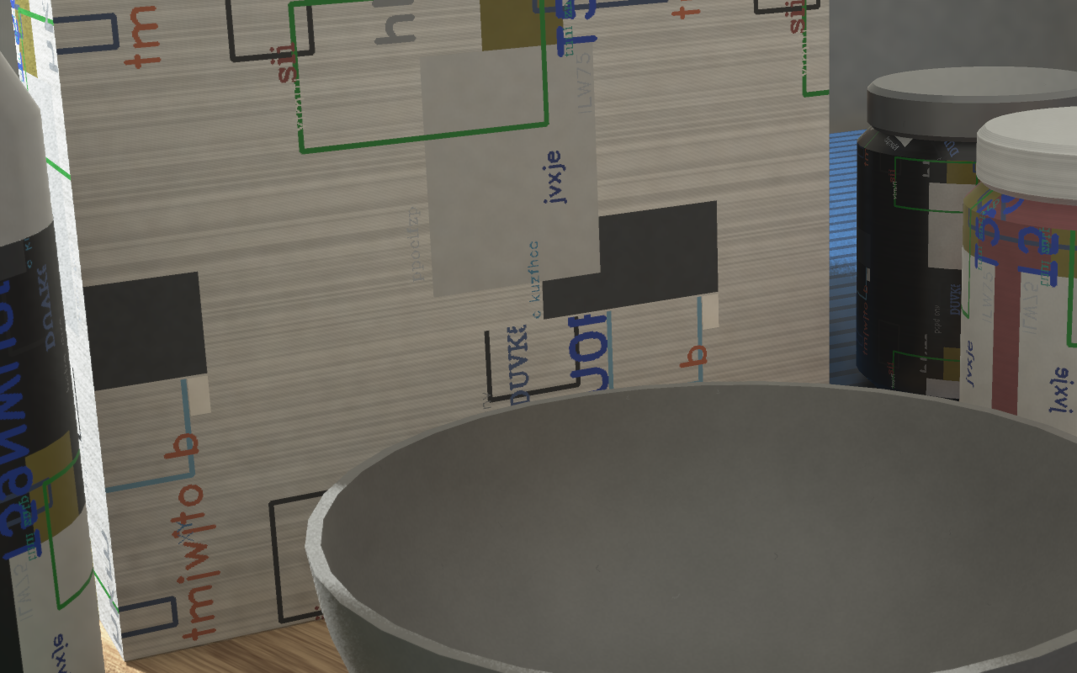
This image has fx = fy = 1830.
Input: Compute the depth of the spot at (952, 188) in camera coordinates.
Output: 0.588 m
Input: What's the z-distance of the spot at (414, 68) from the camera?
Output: 0.445 m
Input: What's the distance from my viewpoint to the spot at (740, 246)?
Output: 0.496 m
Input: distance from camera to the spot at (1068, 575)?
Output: 0.383 m
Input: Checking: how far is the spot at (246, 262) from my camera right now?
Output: 0.438 m
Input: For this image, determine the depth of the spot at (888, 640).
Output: 0.411 m
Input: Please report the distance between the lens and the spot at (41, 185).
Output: 0.344 m
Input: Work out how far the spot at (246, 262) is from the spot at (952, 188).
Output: 0.254 m
